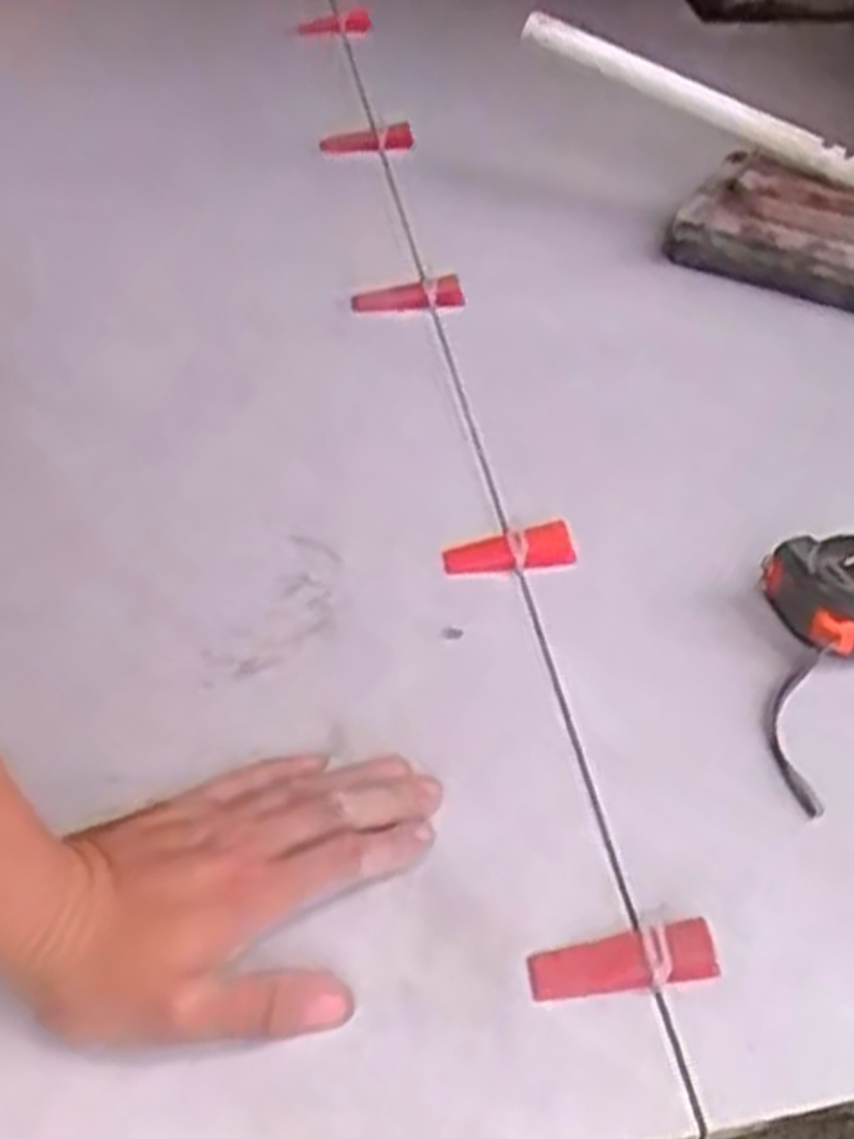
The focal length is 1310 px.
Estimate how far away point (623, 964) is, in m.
0.51
